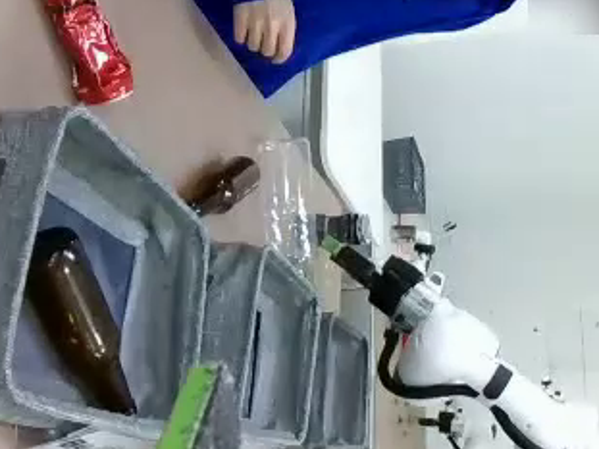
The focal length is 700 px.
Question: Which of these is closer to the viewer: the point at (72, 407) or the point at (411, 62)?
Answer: point at (72, 407)

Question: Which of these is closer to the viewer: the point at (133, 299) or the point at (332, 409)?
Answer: point at (133, 299)

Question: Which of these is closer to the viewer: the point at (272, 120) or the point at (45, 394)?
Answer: point at (45, 394)

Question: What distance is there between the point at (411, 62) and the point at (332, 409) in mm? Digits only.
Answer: 1814

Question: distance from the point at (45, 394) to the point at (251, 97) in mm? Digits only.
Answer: 630

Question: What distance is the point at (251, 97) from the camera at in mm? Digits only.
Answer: 1063

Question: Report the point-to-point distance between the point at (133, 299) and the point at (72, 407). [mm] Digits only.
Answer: 216

